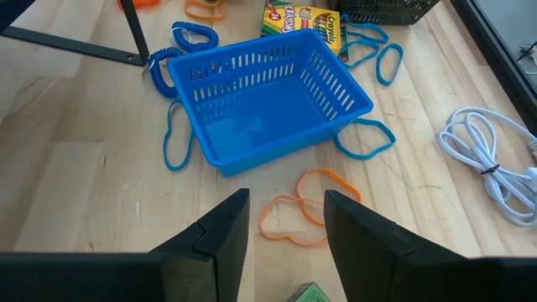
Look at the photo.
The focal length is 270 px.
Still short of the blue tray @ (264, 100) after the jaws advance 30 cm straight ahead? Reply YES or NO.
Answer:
NO
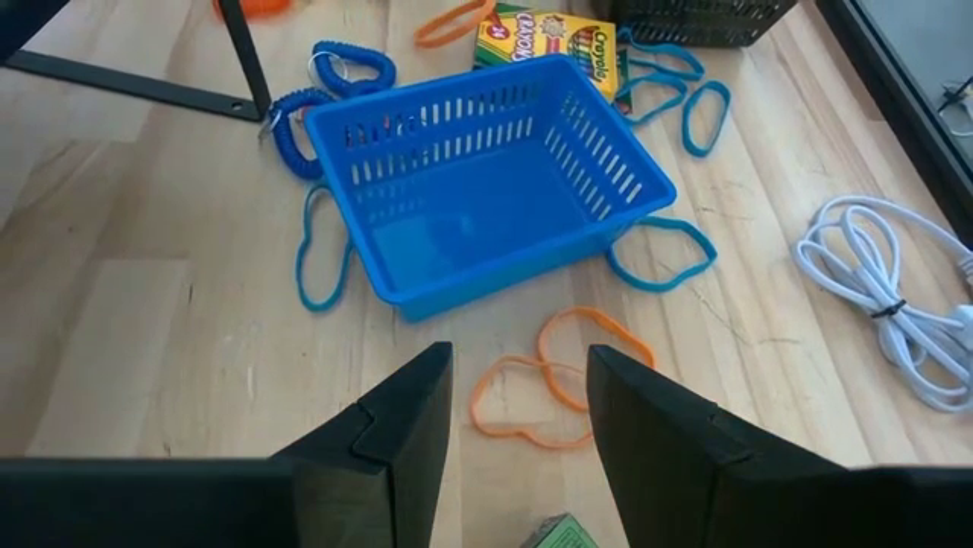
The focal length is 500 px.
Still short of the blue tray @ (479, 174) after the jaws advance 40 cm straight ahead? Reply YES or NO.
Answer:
NO
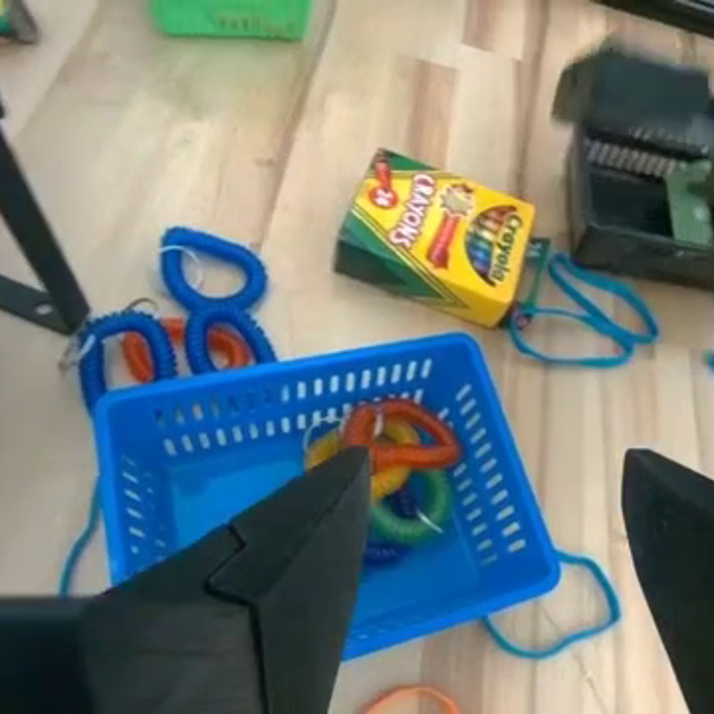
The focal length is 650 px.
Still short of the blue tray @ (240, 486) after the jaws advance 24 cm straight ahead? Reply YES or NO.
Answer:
NO
